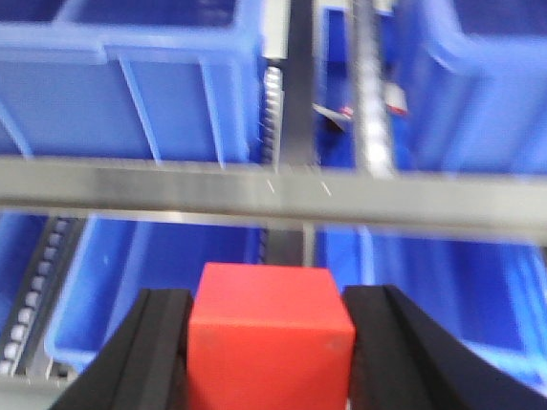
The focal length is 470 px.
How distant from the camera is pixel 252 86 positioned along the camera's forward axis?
464 mm

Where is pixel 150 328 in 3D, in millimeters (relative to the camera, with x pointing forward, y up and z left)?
(95, -25, 24)

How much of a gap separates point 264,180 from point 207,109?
8.8 cm

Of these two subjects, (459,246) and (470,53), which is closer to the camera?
(470,53)

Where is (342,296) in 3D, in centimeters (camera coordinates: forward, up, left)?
(10.9, -2.1, -1.6)

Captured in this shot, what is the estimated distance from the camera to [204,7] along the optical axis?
0.693m

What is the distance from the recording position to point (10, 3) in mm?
614

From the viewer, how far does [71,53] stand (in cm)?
39.1

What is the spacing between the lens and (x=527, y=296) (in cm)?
81.2

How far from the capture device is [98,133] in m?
0.489

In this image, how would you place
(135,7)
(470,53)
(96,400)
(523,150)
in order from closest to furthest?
(96,400), (470,53), (523,150), (135,7)

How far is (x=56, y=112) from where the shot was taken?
46.6cm

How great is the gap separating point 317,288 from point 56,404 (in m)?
0.058

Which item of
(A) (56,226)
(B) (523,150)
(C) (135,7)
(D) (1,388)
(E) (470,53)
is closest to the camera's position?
(E) (470,53)

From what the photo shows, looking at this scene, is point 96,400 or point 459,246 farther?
point 459,246

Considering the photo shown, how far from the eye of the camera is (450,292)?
0.940 metres

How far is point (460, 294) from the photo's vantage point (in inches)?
36.82

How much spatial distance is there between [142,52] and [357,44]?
1.145 feet

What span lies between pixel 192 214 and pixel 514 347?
615mm

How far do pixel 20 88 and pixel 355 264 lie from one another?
597 millimetres

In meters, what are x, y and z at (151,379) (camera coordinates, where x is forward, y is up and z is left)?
(0.080, -0.029, 0.020)

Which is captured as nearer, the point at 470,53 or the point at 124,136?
the point at 470,53

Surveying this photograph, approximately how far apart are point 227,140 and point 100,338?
59.5cm
